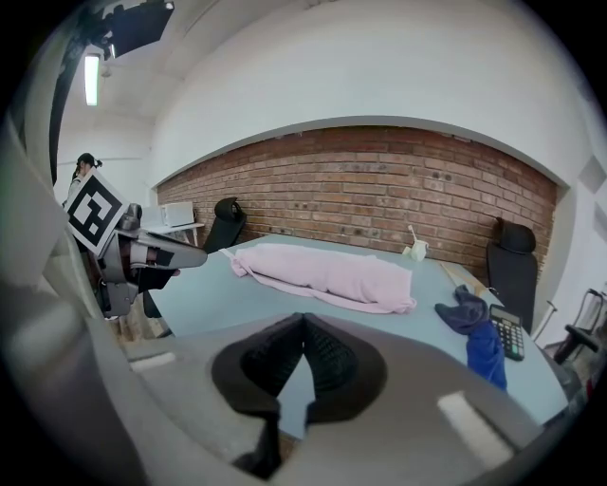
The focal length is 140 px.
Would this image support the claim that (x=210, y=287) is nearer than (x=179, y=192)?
Yes

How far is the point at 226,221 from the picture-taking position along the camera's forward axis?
3.372ft

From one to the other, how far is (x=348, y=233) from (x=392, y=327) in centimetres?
60.7

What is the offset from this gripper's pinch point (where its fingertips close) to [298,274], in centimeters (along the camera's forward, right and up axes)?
(28.8, -1.0, -4.1)

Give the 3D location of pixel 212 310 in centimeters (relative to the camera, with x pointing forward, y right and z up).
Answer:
(27.7, -20.9, -16.0)

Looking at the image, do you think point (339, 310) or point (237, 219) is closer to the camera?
point (339, 310)

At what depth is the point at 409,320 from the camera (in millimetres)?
260

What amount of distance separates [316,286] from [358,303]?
11.7cm

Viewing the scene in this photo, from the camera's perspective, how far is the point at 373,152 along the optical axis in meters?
0.650

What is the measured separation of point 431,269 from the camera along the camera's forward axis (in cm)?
51.0

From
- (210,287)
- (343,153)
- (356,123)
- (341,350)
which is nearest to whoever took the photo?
(341,350)

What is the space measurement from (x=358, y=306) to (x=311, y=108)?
0.900 meters

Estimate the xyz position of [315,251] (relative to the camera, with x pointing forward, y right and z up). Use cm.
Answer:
(47.9, 3.8, -3.3)

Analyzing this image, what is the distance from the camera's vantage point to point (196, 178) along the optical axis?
4.521 feet

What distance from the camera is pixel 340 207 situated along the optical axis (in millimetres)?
796

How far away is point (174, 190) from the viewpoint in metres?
1.736

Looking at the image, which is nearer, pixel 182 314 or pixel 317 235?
pixel 182 314

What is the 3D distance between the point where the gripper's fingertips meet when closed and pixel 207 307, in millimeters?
304

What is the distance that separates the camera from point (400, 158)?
598 mm

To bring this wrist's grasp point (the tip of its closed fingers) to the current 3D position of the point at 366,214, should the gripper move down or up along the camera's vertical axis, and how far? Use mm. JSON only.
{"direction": "up", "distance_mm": 197}

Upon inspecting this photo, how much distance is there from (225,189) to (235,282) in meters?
1.111

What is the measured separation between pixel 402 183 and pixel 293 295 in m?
0.743

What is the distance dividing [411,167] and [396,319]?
0.725 m

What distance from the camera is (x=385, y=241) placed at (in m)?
0.726

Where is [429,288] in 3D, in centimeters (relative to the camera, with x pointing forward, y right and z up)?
(37.7, 41.8, -15.7)

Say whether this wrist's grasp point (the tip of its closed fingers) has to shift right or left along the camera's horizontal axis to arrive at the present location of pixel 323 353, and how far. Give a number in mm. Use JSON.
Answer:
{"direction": "right", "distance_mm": 20}

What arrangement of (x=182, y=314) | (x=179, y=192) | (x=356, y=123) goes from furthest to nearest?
(x=179, y=192) > (x=356, y=123) > (x=182, y=314)
